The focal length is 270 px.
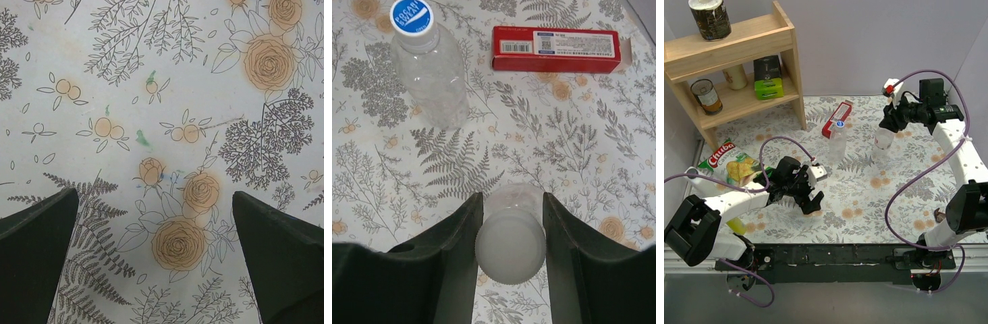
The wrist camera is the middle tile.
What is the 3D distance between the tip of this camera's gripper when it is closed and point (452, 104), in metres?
0.172

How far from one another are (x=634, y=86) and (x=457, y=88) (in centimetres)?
30.4

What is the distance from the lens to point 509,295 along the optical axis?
0.358 m

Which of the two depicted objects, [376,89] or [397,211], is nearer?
[397,211]

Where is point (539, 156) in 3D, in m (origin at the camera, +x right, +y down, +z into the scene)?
(0.067, -0.007, 0.388)

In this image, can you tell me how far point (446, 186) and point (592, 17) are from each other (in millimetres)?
361

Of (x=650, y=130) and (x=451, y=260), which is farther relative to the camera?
(x=650, y=130)

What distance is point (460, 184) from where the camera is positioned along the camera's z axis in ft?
1.243

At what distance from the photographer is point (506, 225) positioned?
4.59 inches

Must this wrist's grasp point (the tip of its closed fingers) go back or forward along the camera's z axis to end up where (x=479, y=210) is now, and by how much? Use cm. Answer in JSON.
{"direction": "back", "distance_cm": 2.2}

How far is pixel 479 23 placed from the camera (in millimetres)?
416

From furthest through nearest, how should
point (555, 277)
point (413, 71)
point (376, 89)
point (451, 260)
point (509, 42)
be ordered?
point (376, 89)
point (509, 42)
point (413, 71)
point (555, 277)
point (451, 260)

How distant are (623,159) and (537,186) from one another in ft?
0.464

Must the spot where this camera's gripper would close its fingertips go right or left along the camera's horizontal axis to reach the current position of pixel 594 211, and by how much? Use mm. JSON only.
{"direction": "right", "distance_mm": 136}

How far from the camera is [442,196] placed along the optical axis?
376 mm

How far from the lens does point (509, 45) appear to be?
36.8 cm

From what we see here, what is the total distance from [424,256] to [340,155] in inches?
14.69

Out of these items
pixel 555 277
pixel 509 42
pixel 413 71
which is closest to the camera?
pixel 555 277

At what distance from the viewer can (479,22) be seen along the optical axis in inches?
16.40

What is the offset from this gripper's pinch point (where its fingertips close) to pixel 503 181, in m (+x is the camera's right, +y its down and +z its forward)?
(0.002, 0.008, 0.232)

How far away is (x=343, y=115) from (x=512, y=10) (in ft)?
0.985

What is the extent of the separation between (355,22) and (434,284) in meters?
0.462

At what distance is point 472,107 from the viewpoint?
0.396 metres

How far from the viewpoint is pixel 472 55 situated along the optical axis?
408 millimetres

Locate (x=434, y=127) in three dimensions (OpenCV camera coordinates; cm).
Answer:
(-8.5, -5.0, 39.0)

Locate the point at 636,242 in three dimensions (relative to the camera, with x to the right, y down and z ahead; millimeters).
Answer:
(210, 119, 372)

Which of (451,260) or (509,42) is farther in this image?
(509,42)
